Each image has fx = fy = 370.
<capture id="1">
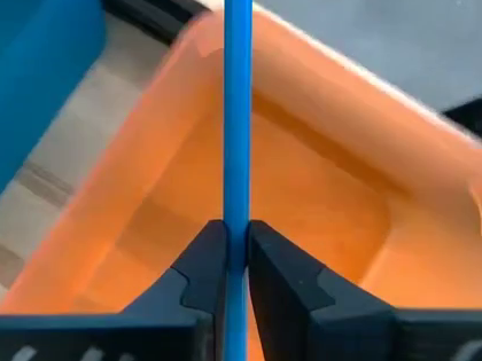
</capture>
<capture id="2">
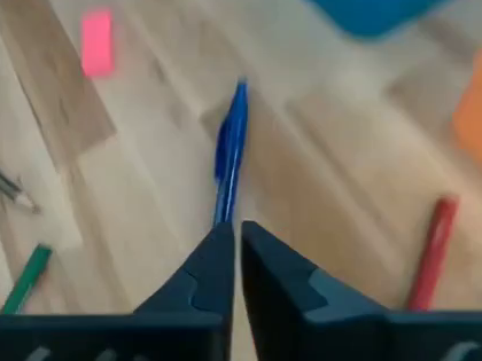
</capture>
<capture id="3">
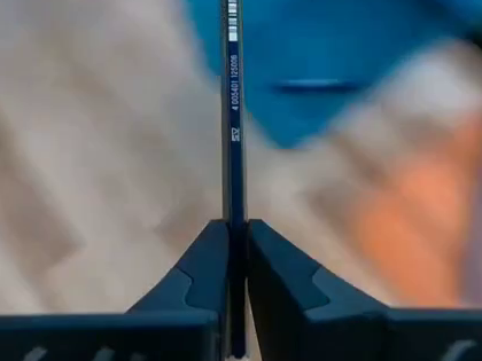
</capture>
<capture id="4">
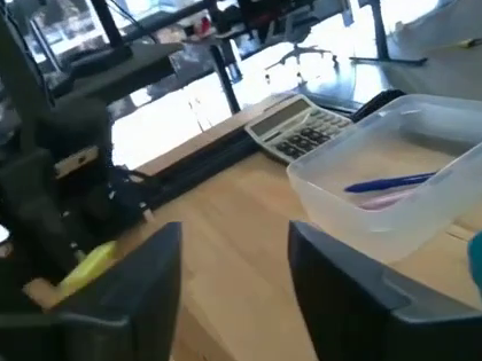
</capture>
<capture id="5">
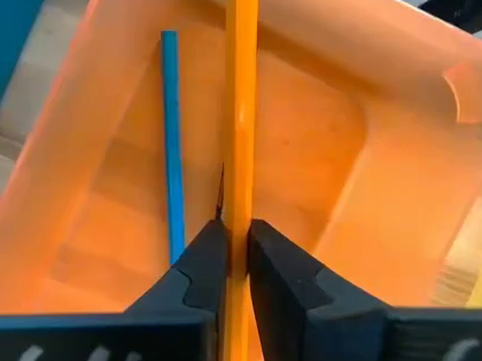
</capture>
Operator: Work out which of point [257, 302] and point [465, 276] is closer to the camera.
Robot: point [257, 302]
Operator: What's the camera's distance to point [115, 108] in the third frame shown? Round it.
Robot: 26 centimetres
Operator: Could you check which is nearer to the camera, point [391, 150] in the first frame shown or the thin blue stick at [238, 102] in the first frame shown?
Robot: the thin blue stick at [238, 102] in the first frame shown
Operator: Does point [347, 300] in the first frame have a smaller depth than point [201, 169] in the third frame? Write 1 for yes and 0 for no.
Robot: 1
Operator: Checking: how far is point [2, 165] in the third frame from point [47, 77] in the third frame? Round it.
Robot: 7 centimetres
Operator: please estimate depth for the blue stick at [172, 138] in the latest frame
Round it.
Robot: 17 centimetres
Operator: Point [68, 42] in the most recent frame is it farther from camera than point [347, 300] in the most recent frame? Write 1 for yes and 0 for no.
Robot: 1
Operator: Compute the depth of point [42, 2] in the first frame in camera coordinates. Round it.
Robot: 17 centimetres
